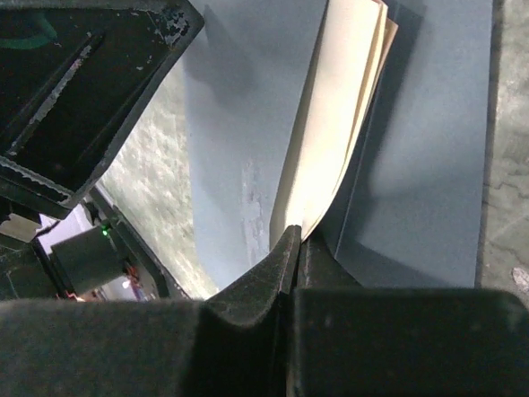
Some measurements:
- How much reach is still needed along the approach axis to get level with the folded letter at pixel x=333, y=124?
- Approx. 10 millimetres
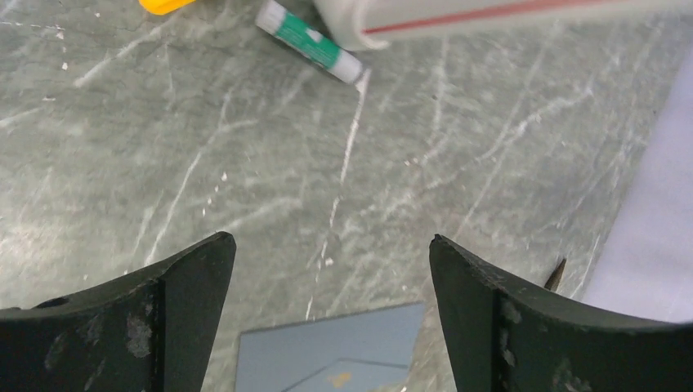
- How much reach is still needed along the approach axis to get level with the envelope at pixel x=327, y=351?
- Approx. 27 millimetres
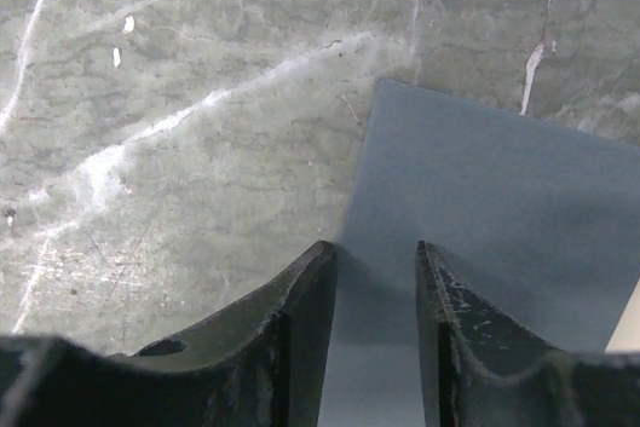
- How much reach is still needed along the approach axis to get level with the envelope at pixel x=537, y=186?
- Approx. 17 millimetres
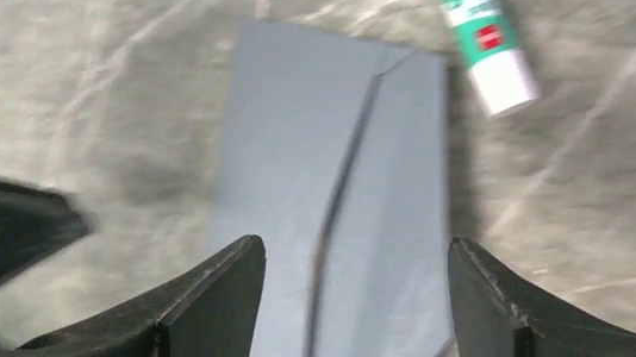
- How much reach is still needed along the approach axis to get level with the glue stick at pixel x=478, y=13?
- Approx. 99 millimetres
